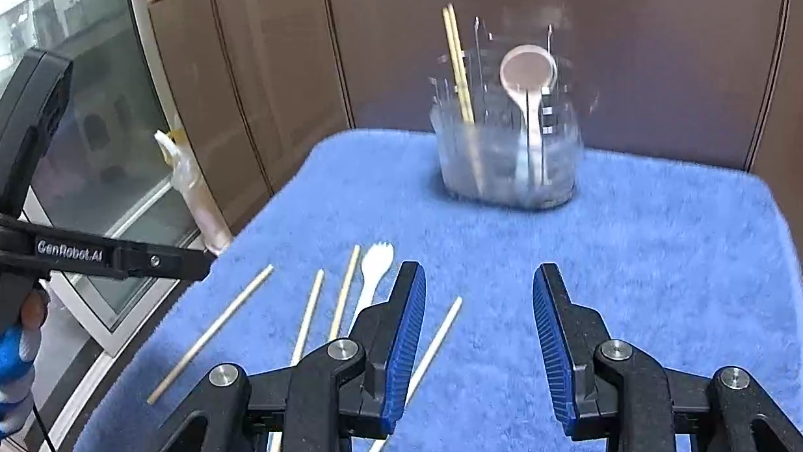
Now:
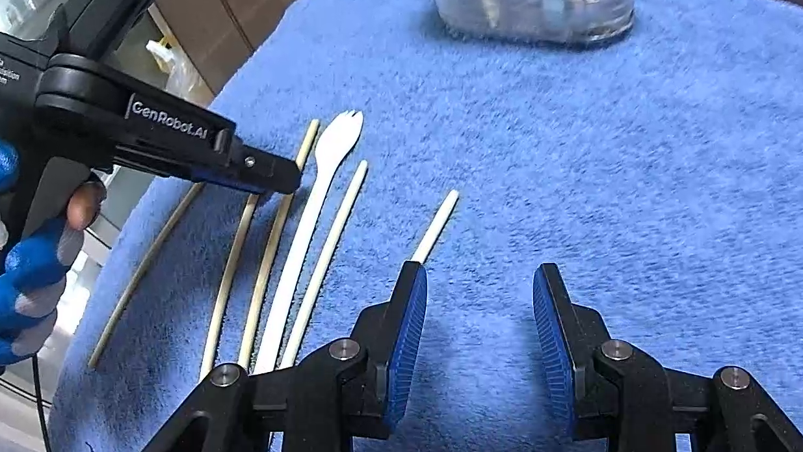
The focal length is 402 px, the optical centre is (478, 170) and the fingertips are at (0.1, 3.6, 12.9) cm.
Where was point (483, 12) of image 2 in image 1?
[475, 184]
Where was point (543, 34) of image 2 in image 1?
[513, 201]
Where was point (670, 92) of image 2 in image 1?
[593, 239]
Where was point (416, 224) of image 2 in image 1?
[436, 316]
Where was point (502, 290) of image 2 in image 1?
[491, 352]
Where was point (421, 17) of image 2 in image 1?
[428, 178]
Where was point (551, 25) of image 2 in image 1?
[519, 196]
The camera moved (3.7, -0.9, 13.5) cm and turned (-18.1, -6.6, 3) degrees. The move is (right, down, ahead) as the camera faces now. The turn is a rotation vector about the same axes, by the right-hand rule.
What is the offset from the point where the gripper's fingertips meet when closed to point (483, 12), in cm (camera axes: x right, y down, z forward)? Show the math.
Same point in image 1: (475, 184)
Lens distortion: too large to triangulate
Estimated depth ≈ 25.4 cm
Right of the camera ≈ 0.3 cm
Down from the camera ≈ -10.6 cm
From the fingertips = (right, down, depth) - fingertips = (0.3, -10.6, 25.4) - (0.1, 3.6, 12.9) = (0.2, -14.2, 12.5) cm
Between the fingers? no
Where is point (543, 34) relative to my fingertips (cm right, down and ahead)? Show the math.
Same point in image 1: (513, 201)
Lens distortion: too large to triangulate
Estimated depth ≈ 24.7 cm
Right of the camera ≈ 4.2 cm
Down from the camera ≈ -8.8 cm
From the fingertips = (right, down, depth) - fingertips = (4.2, -8.8, 24.7) - (0.1, 3.6, 12.9) = (4.1, -12.4, 11.8) cm
Between the fingers? no
